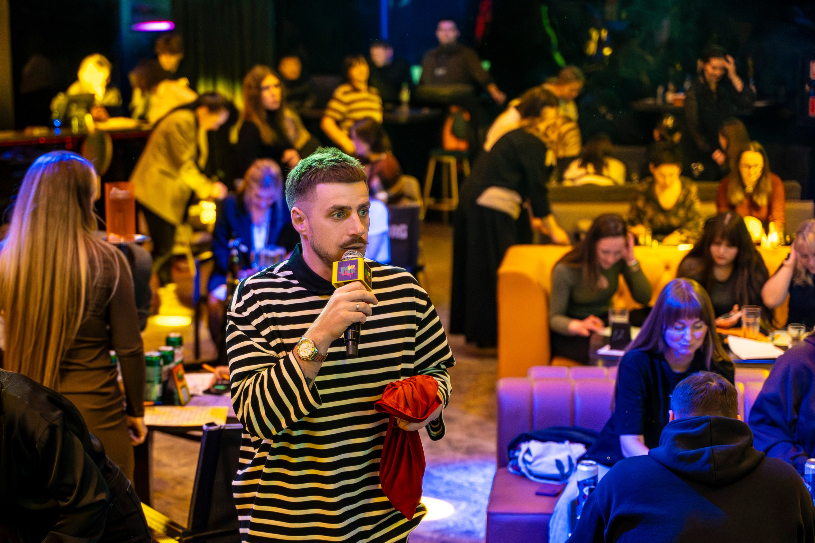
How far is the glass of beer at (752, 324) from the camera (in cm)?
750.0
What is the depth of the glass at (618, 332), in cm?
732.0
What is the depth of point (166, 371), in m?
6.417
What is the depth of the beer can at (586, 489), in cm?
520.0
